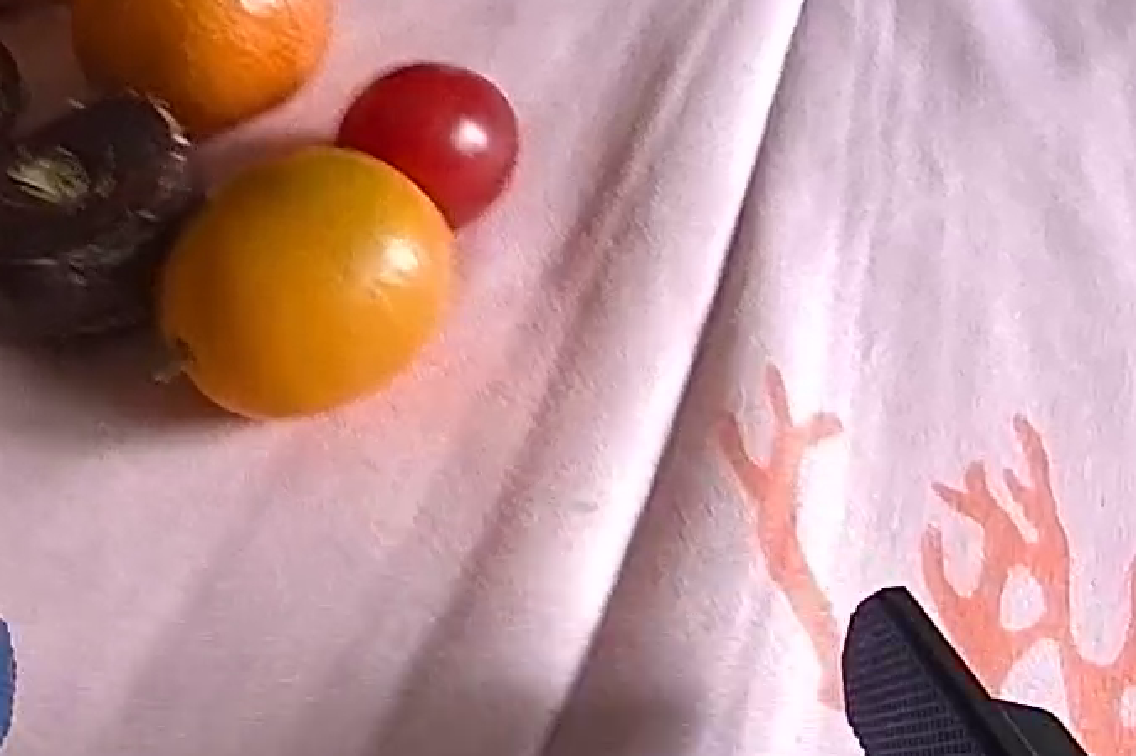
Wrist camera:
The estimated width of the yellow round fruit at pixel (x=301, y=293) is 3.9 cm.
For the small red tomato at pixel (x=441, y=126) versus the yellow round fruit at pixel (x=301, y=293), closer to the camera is the yellow round fruit.
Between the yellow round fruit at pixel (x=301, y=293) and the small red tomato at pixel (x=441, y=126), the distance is 4.2 cm.
